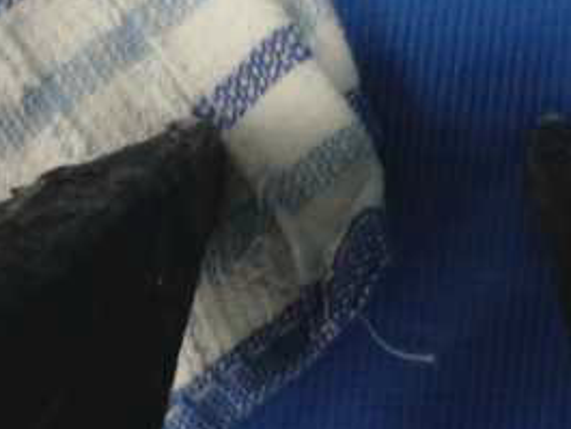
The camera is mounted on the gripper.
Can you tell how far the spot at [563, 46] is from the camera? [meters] 0.170 m
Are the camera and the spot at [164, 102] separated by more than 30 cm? No
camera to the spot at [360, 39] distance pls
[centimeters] 17.3 cm
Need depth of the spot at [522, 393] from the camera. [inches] 6.6 in
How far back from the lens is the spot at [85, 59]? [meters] 0.162 m
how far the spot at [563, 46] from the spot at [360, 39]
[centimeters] 2.5 cm
